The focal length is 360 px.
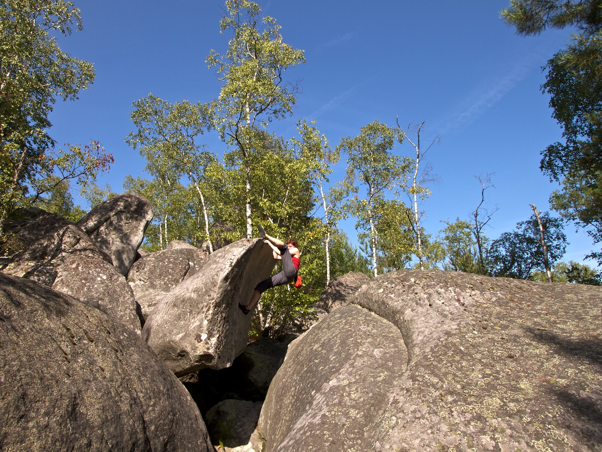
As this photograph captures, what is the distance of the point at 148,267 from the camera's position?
16.9 m

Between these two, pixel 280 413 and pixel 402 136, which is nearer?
pixel 280 413

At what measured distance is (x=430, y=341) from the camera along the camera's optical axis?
17.8ft

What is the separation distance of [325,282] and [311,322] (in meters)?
17.5

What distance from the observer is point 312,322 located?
16.6 meters

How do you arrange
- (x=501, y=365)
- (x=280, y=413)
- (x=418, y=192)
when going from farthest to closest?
(x=418, y=192) > (x=280, y=413) > (x=501, y=365)

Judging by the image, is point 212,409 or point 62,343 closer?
point 62,343

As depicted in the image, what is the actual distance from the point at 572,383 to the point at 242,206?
52.1 feet

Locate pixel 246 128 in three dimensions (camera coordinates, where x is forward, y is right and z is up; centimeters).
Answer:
(1826, -273, 494)

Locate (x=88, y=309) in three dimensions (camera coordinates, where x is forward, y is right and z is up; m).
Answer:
(5.89, -3.48, -1.37)

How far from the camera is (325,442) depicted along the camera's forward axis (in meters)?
4.87

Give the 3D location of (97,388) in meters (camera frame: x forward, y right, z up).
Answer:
(4.66, -2.63, -2.10)

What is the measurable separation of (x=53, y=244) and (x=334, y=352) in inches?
437

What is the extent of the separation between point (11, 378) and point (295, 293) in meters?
11.9

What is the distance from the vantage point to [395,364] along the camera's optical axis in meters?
5.56

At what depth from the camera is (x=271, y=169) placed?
20184 millimetres

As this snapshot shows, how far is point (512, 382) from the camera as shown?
440cm

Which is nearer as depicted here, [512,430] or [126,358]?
[512,430]

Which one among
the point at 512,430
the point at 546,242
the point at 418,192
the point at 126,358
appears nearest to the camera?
the point at 512,430

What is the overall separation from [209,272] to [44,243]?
314 inches

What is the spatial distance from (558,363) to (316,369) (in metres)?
3.70

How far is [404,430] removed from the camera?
423 centimetres

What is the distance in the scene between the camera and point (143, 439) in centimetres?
495
